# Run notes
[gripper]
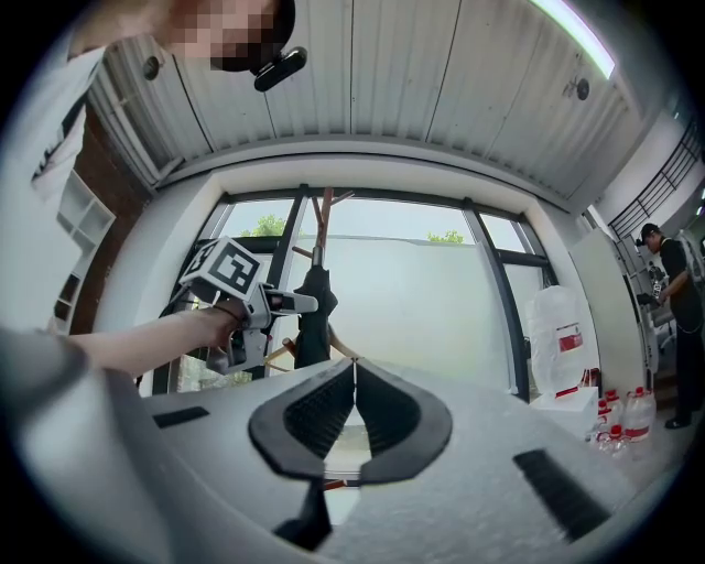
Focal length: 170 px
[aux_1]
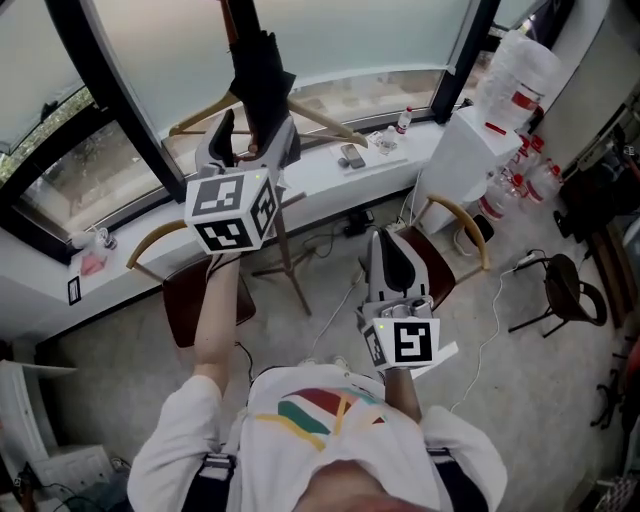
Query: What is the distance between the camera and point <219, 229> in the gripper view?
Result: 1.38 m
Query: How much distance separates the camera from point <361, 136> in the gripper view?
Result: 1.23 m
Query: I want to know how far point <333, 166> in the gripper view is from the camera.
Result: 1.31 m
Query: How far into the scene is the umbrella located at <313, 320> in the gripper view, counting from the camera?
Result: 0.31 m
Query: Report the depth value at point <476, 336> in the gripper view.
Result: 0.94 m
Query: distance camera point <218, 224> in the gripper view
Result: 1.37 m
